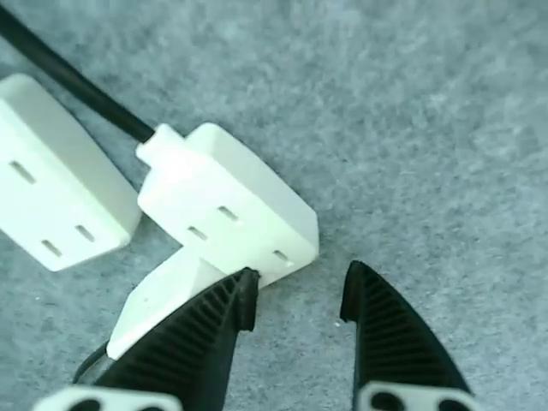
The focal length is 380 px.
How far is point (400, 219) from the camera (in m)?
0.18
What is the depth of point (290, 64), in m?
0.14
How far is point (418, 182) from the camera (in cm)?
16.7
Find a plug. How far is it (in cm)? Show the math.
Location: (208, 190)
Opposite edges: (149, 138), (297, 270)
Apparent size = sqrt((297 - 149)**2 + (270 - 138)**2) = 198 px
Real size ~ 7.6 cm
Distance from the camera = focal length * real size / apparent size = 380 * 7.6 / 198 = 14.6 cm
